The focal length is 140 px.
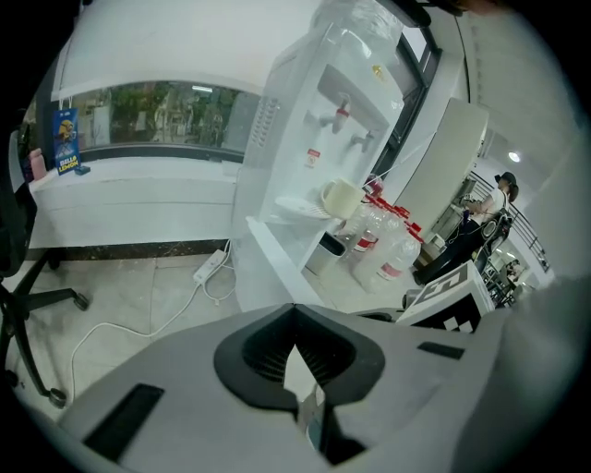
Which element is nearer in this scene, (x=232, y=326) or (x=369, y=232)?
(x=232, y=326)

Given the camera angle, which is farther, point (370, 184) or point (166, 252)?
point (370, 184)

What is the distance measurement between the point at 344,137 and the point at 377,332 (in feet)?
1.254

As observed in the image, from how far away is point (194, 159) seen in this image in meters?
0.559

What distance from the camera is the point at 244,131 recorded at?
665 mm

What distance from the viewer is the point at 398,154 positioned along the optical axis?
110.1cm

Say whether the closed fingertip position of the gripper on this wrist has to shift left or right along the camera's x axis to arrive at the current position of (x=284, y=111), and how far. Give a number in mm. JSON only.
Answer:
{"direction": "left", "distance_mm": 25}

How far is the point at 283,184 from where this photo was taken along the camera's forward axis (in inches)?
12.19

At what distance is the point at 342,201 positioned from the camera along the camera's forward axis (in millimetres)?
337

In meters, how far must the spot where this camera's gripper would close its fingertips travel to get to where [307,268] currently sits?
0.735

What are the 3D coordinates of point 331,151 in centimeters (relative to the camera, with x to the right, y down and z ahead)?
(8.9, -20.6, 30.4)

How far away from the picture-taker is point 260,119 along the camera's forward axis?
0.301 m

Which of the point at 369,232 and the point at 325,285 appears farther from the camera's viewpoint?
the point at 369,232

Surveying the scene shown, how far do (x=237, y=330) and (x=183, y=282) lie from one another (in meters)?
0.625

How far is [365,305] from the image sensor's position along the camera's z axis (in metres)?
0.752

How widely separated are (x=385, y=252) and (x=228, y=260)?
0.866 m

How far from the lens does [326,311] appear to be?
9.4 centimetres

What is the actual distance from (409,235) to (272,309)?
83.7cm

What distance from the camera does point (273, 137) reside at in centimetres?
23.9

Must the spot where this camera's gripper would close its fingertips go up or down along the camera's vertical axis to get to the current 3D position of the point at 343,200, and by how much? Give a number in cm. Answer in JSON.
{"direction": "up", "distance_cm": 14.5}

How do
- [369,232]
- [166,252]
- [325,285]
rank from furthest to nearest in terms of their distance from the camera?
[369,232] → [325,285] → [166,252]

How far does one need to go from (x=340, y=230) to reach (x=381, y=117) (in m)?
0.830

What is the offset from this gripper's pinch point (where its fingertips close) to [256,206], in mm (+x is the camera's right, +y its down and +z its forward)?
(-97, -124, 208)

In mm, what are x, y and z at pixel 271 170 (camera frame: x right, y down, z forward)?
(-44, -127, 251)

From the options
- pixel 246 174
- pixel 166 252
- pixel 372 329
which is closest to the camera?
pixel 372 329

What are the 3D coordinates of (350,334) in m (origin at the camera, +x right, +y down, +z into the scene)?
(0.030, 0.053, 0.063)

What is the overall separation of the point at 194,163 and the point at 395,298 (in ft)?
5.069
